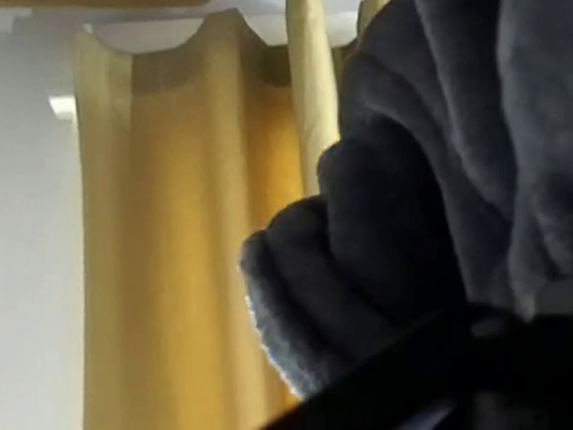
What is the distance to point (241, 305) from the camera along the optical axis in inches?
46.86

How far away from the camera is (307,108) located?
121.1 centimetres

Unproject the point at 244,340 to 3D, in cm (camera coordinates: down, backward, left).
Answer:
(15.5, -117.8, 4.8)

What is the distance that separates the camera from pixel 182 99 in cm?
136.3

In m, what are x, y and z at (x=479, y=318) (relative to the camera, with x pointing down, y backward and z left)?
(0.014, -0.118, -0.025)

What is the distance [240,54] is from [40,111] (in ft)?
1.30

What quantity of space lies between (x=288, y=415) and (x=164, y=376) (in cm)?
114.0

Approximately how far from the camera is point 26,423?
1385mm

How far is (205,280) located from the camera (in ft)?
4.07

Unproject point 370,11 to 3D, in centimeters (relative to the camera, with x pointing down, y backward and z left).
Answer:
(-29.2, -130.8, -11.9)

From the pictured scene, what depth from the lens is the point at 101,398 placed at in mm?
1187

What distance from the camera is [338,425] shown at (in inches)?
4.02

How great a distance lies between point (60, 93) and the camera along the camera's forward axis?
55.43 inches

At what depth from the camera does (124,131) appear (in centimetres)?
136.3
